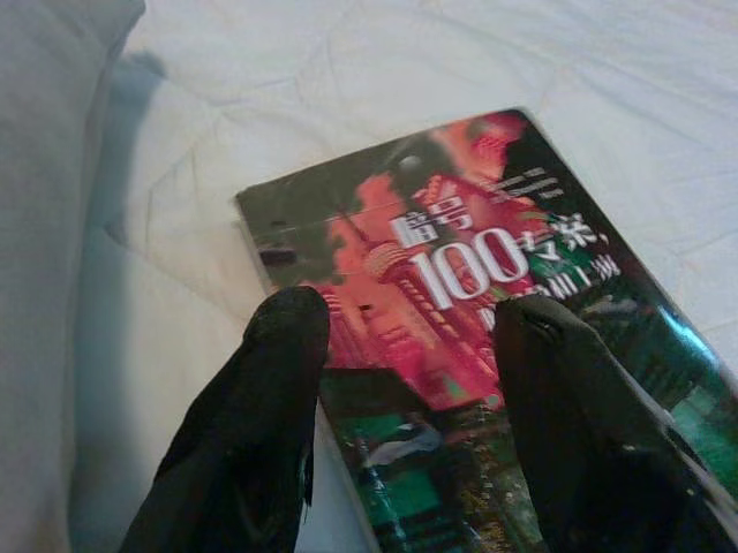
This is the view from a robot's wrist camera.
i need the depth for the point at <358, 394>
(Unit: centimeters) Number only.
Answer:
15.5
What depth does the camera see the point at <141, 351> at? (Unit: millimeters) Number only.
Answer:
169
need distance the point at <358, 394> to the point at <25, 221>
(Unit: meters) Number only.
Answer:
0.104
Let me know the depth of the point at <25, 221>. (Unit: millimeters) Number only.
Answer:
115
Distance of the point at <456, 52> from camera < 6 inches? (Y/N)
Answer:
N
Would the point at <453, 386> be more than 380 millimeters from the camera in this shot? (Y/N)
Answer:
N
